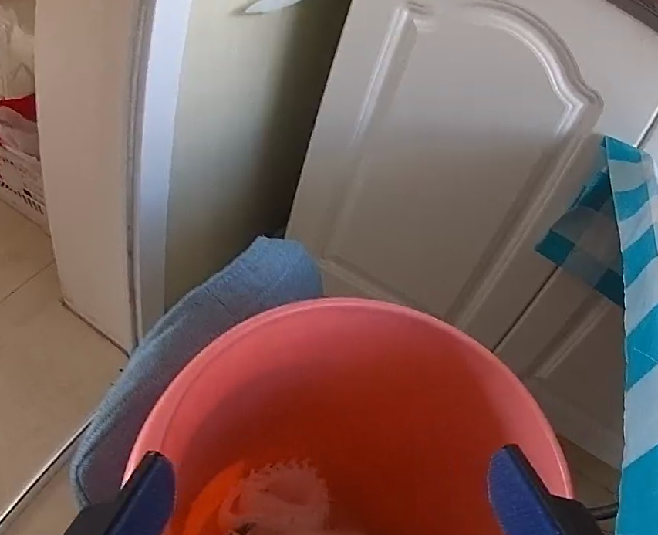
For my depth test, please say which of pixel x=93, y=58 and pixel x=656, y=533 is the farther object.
Pixel x=93, y=58
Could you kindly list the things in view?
In view are a pink bucket, a blue-grey cloth, white panelled cabinet doors, a blue and white striped cloth or plastic sheet, beige floor tiles, some bags and a box at the left edge, and the two gripper fingers.
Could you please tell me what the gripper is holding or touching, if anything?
The gripper doesn't appear to be holding anything between its two fingers.
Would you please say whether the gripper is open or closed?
The gripper is open, with its two fingers spread wide apart.
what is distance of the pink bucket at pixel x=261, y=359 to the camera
Approx. 249 mm
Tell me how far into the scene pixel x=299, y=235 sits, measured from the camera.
Approx. 808 mm
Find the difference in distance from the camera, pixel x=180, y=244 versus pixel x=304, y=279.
Approx. 346 mm
